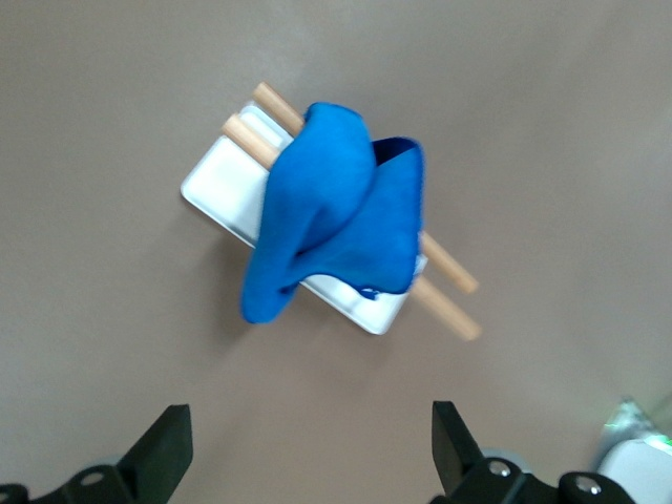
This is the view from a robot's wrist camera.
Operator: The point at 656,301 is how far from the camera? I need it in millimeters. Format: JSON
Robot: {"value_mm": 628}
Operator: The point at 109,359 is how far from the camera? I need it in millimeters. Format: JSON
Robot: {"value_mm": 331}
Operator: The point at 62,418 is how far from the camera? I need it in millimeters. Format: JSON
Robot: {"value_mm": 318}
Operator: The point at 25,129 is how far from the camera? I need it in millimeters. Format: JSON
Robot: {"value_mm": 308}
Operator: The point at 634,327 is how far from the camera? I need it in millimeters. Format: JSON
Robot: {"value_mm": 606}
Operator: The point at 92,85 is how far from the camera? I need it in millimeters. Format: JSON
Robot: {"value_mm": 325}
